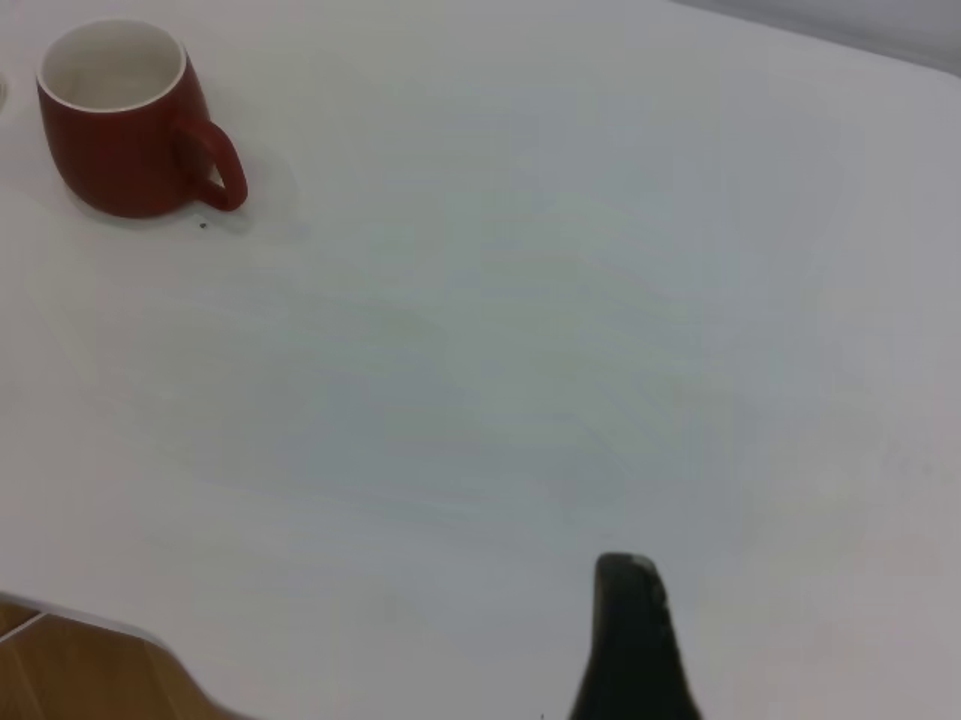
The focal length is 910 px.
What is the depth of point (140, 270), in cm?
55.0
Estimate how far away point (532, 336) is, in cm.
55.1
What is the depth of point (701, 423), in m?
0.53
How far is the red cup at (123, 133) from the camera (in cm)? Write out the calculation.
Physical size ≈ 9.5 cm
Opposite edges: (56, 167), (203, 94)
Apparent size = sqrt((203 - 56)^2 + (167 - 94)^2) = 164 px
Depth = focal length * physical size / apparent size = 910 * 9.5 / 164 = 52.7 cm
